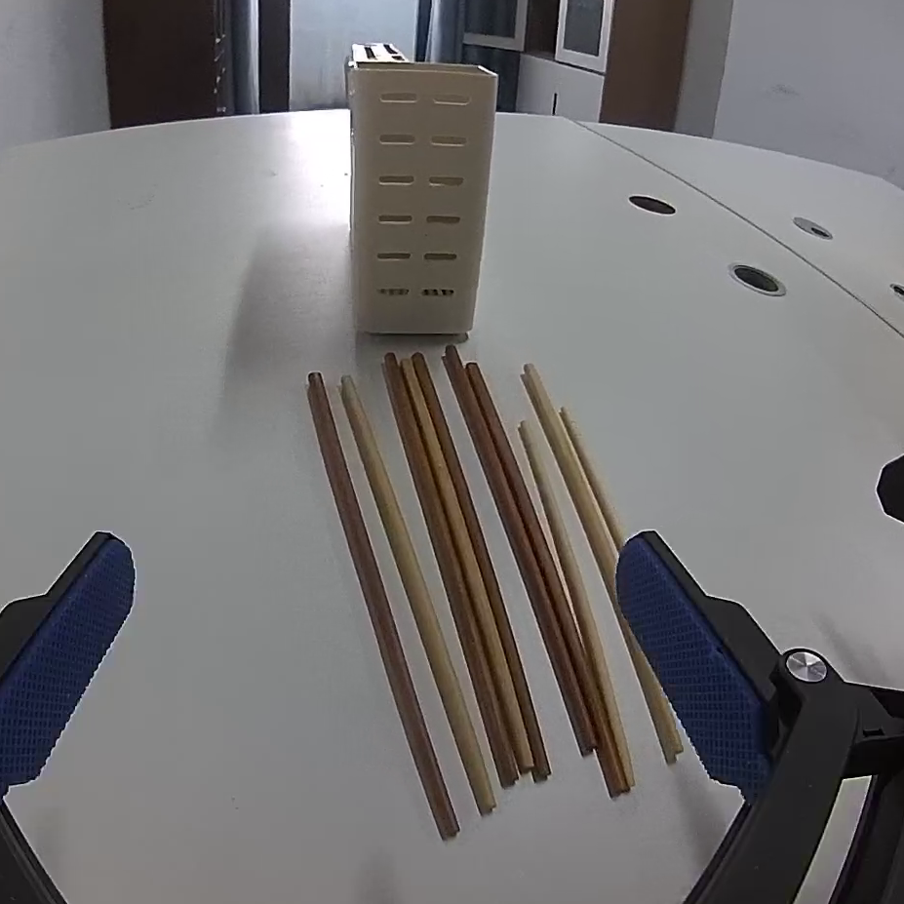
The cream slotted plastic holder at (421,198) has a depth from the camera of 31.3cm.
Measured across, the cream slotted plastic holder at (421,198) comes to 7.5cm.
